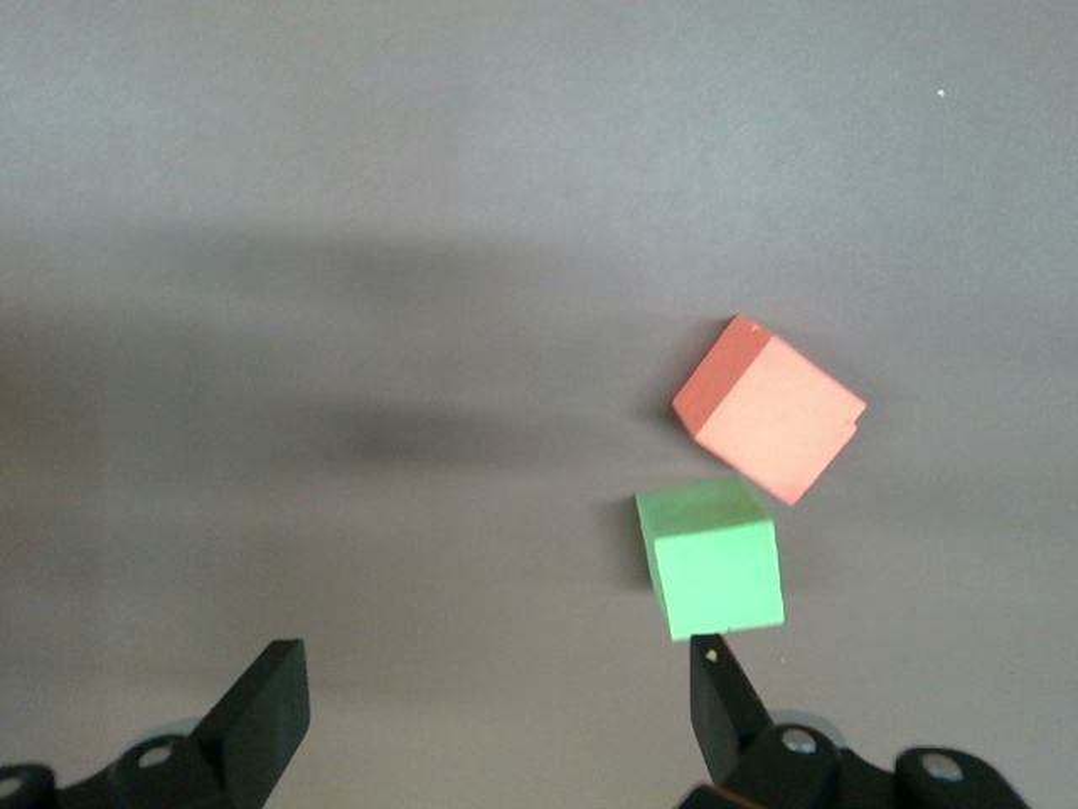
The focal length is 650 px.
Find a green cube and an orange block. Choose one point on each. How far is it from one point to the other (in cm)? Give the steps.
Green cube: pixel (711, 558), depth ≈ 32.0 cm
Orange block: pixel (770, 410), depth ≈ 29.7 cm
Difference across the image ≈ 7.6 cm
Depth difference = 32.0 - 29.7 = 2.3 cm
Total distance = sqrt(difference across the image^2 + depth difference^2) = sqrt(7.6^2 + 2.3^2) = 7.9 cm
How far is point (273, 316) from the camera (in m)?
0.346
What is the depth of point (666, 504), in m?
0.352
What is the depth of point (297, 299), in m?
0.344
